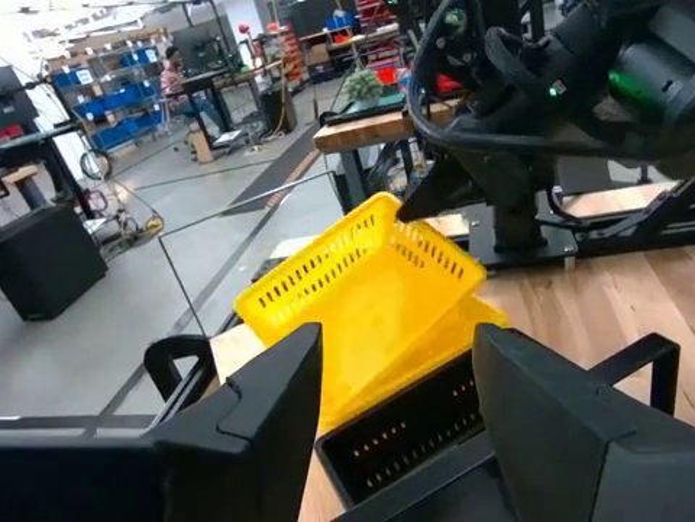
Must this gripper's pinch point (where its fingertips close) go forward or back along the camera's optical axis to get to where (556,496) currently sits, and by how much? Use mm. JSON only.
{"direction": "back", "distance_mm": 39}

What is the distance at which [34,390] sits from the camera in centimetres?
231.1

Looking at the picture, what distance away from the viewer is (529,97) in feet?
0.87

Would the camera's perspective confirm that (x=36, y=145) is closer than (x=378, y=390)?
No

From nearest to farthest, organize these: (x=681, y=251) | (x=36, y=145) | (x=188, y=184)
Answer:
(x=681, y=251) → (x=36, y=145) → (x=188, y=184)

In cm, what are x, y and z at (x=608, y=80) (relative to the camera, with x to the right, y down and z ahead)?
(14.0, -9.7, 24.6)

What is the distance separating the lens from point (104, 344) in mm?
2517

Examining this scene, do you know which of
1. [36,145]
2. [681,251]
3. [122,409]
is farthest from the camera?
[36,145]

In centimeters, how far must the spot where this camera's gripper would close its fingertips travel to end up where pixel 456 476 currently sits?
7.5

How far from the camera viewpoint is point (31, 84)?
3.71 m

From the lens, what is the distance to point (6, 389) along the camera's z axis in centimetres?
239.2

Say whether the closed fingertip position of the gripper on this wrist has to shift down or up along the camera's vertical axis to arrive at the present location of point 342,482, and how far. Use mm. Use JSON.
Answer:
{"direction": "down", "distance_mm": 103}

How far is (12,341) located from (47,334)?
229mm

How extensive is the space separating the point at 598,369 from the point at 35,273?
129.74 inches

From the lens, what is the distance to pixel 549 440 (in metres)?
0.07

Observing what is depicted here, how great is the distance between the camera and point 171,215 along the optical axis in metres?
4.11

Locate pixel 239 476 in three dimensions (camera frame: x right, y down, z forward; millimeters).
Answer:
(-12, 24, 51)

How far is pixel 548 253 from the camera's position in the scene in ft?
1.78

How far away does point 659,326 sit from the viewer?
42.1 cm

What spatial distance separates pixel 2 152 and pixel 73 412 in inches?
92.16

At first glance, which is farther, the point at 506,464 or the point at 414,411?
the point at 414,411

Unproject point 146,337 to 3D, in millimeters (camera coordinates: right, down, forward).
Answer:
(-1040, 395, 2457)

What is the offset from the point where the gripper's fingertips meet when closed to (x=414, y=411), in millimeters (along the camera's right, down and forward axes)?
(30, 76, 188)

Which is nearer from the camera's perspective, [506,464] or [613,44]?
[506,464]

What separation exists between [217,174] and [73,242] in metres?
1.95

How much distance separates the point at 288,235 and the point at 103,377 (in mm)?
1369

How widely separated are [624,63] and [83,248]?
3528mm
